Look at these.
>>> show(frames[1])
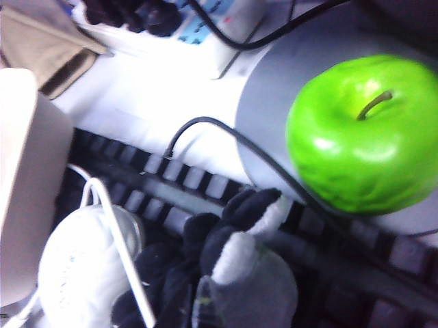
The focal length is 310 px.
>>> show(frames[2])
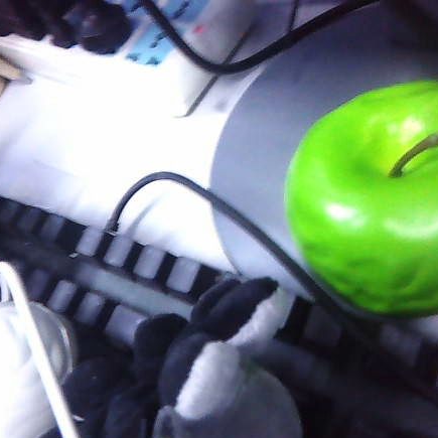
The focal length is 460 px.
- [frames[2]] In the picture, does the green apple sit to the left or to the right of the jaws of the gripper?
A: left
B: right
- B: right
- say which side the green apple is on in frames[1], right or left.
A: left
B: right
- B: right
